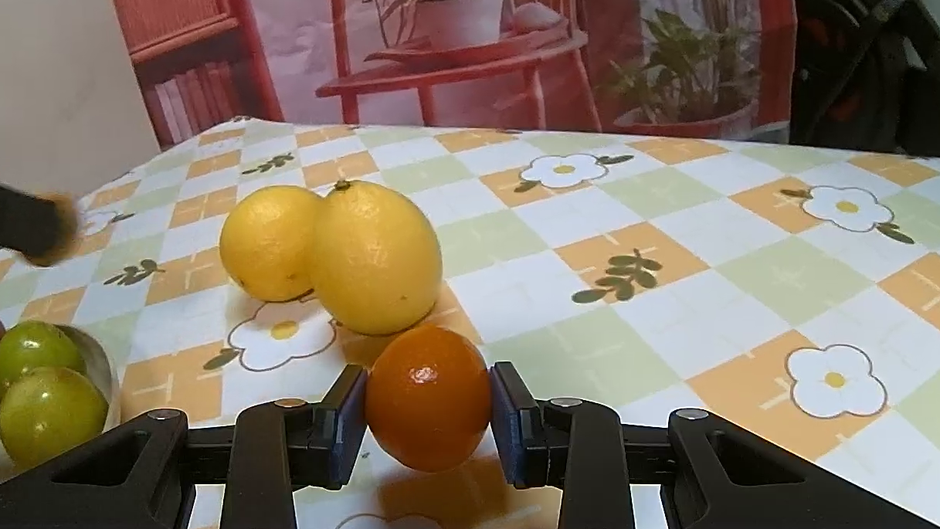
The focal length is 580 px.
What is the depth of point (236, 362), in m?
0.24
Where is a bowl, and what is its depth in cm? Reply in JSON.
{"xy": [100, 367], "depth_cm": 21.3}
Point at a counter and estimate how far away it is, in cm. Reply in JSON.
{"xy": [765, 289], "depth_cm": 21.3}
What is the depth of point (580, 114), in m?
0.96
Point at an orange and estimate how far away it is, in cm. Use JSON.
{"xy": [429, 398], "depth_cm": 12.9}
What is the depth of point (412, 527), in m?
0.16
